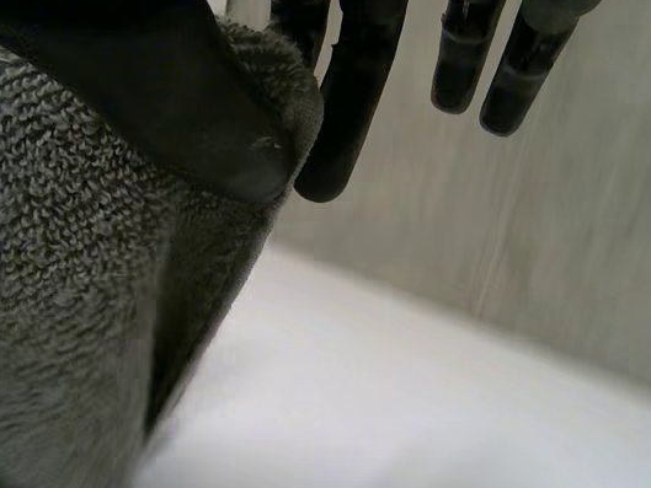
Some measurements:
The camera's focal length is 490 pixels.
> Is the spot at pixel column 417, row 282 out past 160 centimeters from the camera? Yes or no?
no
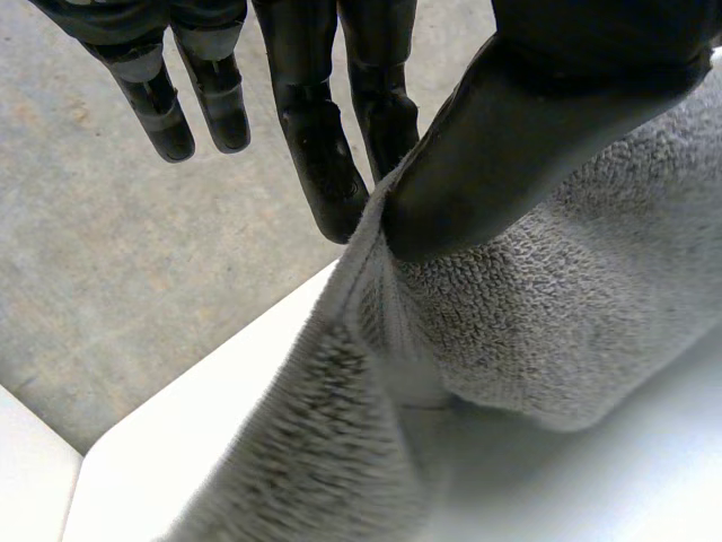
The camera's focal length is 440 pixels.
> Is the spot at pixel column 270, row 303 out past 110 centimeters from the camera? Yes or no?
no
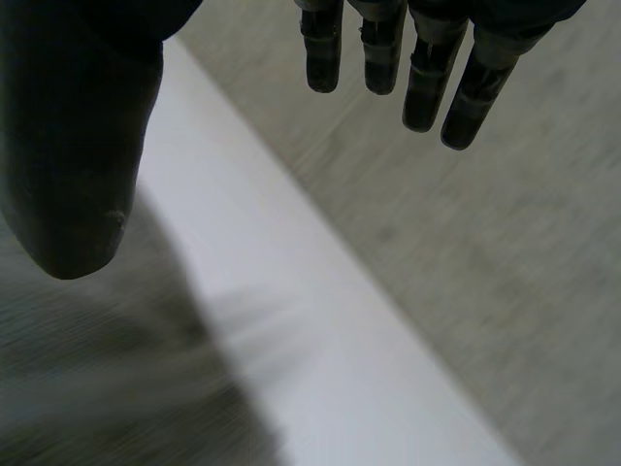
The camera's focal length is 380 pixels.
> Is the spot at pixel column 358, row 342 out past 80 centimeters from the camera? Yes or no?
no
